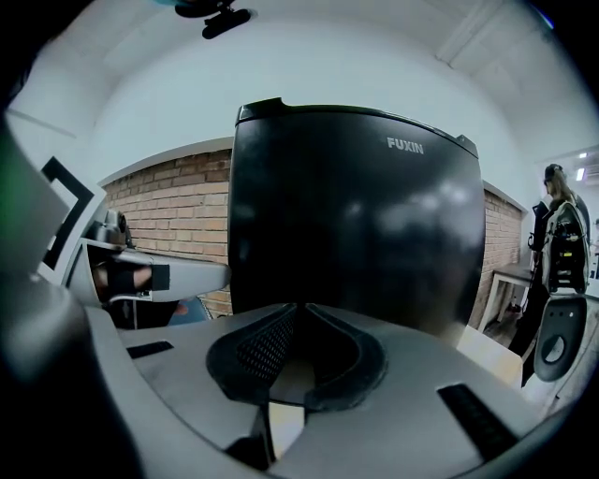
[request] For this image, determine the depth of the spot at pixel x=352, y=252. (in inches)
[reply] 5.6
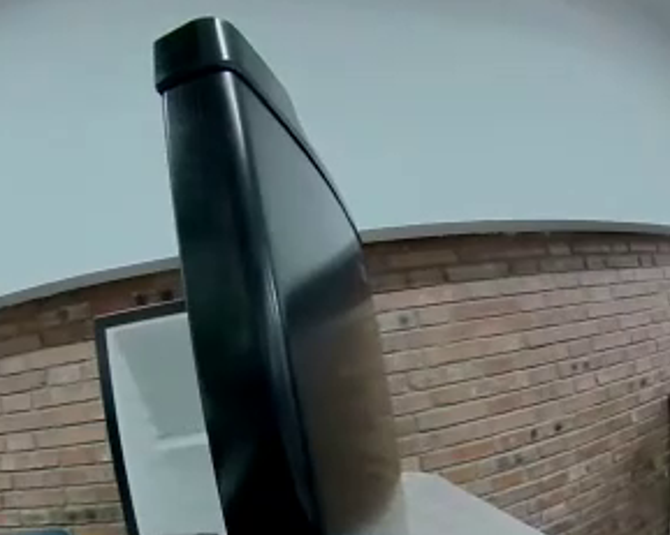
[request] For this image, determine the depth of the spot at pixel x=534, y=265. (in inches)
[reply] 46.8
